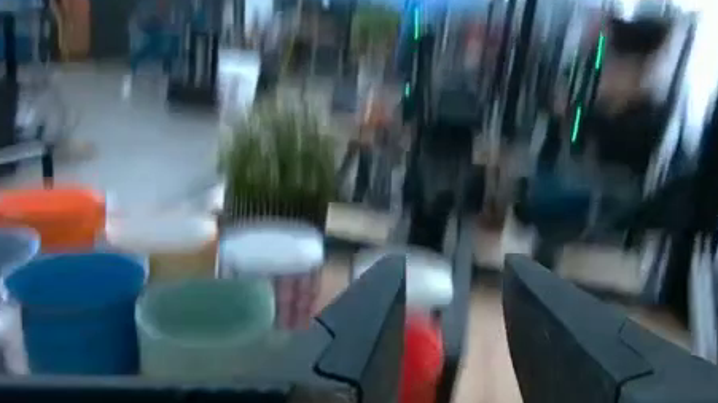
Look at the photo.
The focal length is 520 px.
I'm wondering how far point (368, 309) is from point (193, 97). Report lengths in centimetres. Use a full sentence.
Point (193, 97) and point (368, 309) sit about 473.5 centimetres from each other.
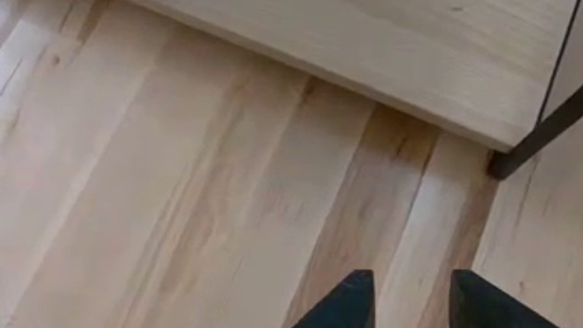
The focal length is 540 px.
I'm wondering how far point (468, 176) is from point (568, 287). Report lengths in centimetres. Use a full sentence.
Point (568, 287) and point (468, 176) sit about 8.7 centimetres from each other.
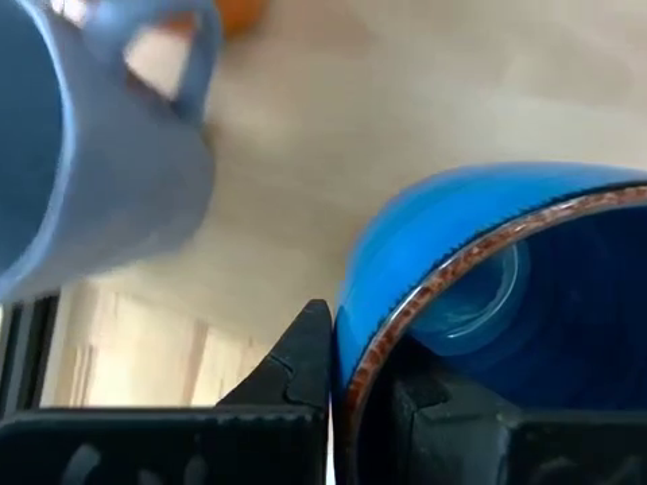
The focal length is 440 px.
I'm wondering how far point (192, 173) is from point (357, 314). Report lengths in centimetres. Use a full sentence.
Point (357, 314) and point (192, 173) sit about 10.2 centimetres from each other.
